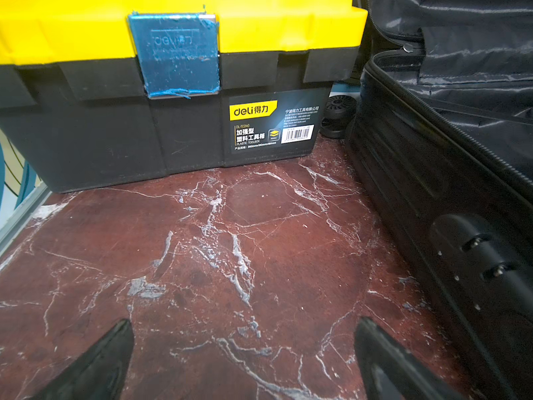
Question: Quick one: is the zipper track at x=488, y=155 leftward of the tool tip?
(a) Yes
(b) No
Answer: b

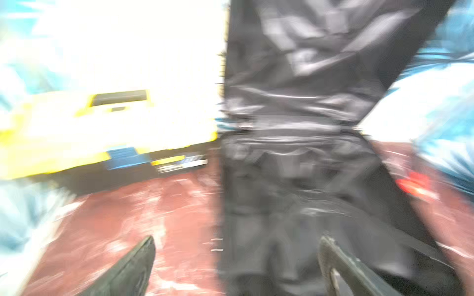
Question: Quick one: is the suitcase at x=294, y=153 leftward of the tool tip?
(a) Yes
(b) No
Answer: b

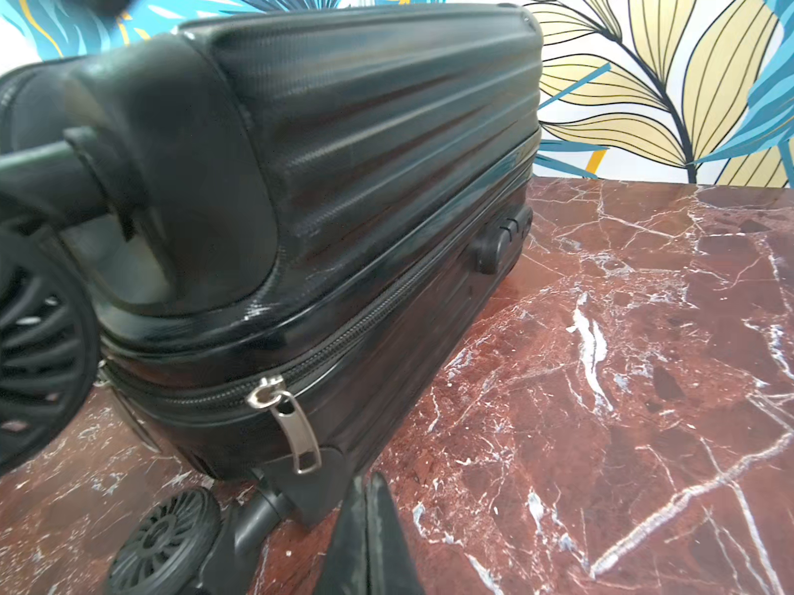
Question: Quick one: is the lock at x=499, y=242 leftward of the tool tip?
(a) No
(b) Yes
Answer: a

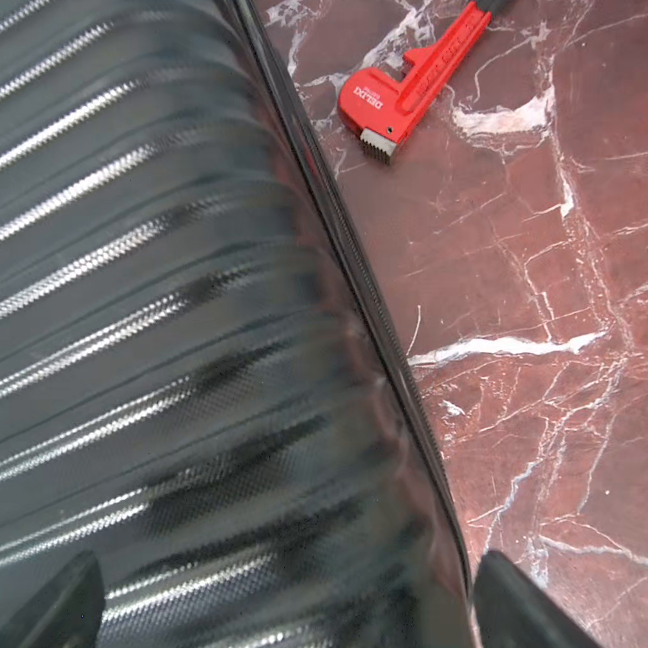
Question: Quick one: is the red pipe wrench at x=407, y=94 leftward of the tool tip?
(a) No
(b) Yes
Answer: a

